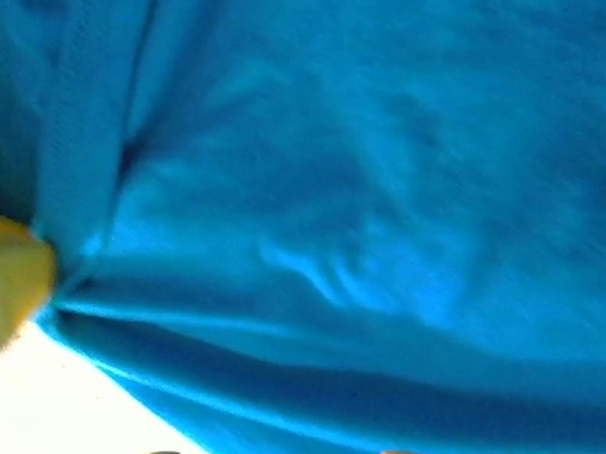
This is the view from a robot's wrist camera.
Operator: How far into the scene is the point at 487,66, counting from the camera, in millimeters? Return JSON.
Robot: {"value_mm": 139}
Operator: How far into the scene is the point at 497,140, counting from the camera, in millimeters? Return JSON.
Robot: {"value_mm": 141}
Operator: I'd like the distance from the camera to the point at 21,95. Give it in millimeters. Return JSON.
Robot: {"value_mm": 194}
